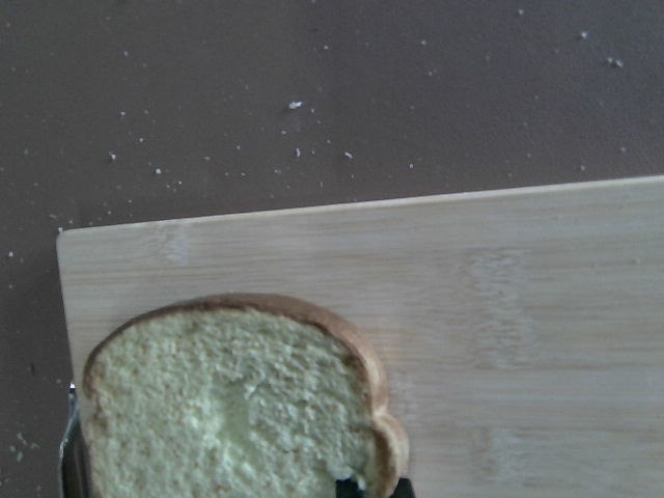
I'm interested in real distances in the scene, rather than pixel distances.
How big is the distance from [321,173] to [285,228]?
26mm

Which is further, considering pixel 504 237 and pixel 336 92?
pixel 336 92

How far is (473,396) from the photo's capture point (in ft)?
0.503

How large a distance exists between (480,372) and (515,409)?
1.5cm

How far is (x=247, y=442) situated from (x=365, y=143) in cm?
10.6

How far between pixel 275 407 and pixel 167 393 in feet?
0.118

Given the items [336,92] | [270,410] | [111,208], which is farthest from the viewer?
[111,208]

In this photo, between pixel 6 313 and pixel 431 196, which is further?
pixel 6 313

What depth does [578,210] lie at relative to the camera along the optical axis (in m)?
0.141

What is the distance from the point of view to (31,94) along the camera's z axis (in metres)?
0.203

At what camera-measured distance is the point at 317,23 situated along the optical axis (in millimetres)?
170

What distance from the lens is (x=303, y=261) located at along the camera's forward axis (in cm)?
16.3

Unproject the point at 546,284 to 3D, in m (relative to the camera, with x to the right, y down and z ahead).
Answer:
(0.064, 0.011, 0.145)

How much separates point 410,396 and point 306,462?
0.129ft

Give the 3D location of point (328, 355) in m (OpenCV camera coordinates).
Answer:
(-0.001, 0.032, 0.141)

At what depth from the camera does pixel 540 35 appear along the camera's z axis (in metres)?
0.153

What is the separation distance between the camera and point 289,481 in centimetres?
14.5

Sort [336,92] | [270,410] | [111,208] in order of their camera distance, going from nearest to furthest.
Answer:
[270,410] < [336,92] < [111,208]

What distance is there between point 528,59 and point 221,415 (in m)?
0.150

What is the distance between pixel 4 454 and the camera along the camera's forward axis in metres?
0.226

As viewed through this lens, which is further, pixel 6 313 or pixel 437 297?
pixel 6 313

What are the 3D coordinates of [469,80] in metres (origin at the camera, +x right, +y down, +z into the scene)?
(0.045, -0.056, 0.160)

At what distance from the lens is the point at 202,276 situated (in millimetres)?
173
